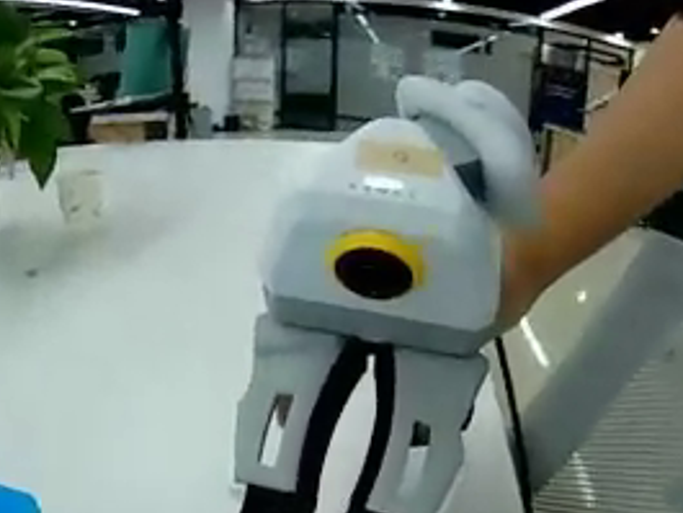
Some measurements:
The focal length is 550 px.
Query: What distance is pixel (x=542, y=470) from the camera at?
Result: 32.0 cm, roughly.
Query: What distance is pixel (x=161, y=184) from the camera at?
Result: 103.0 cm, roughly.
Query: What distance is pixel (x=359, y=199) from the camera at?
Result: 14.4 cm, roughly.
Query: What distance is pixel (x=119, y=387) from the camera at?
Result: 35.3 cm, roughly.
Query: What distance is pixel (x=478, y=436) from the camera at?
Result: 33.5 cm, roughly.
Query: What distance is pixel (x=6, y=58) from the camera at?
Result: 48.6 cm, roughly.
